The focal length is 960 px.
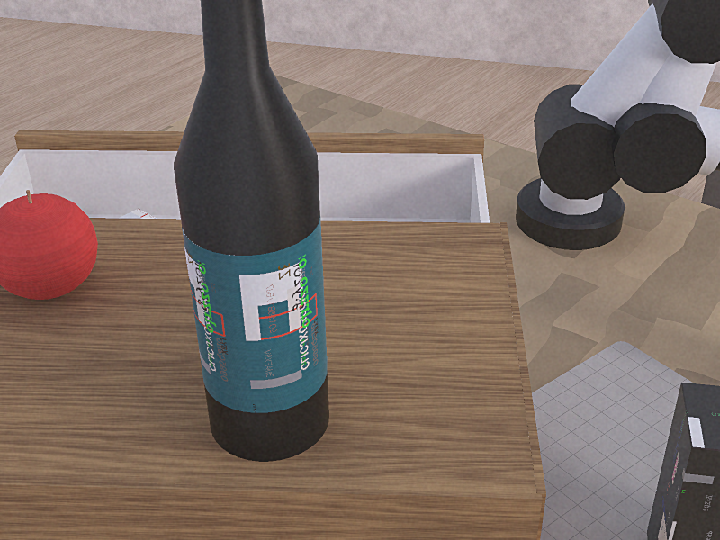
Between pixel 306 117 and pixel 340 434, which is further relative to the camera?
pixel 306 117

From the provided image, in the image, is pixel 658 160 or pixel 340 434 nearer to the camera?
pixel 340 434

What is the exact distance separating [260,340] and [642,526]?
0.426m

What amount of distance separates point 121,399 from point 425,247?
0.275m

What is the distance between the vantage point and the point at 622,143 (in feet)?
3.407

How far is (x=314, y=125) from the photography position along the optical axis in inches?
56.04

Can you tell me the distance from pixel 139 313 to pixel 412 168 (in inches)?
14.15

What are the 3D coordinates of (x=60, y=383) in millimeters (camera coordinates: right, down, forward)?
(-201, 76, 644)

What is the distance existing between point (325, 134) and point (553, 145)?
274 millimetres

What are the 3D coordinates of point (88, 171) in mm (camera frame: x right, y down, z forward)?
(-278, -101, 982)

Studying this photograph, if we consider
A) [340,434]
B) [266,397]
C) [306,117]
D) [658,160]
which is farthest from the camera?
[306,117]

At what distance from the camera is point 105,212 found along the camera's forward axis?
1.009 metres

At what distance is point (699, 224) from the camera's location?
118.0 cm

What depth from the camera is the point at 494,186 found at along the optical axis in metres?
1.264

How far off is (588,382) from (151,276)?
444mm

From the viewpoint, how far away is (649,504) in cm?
81.1

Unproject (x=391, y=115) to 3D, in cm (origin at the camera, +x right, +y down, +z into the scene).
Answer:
(4.8, -23.3, 144.7)

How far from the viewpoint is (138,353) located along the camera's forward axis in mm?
669

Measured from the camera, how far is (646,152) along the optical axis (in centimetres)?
104.1

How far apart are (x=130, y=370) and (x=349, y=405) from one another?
0.155m

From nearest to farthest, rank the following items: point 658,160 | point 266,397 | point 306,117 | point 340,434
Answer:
point 266,397 < point 340,434 < point 658,160 < point 306,117

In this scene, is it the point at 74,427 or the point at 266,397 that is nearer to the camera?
the point at 266,397

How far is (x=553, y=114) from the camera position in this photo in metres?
1.097
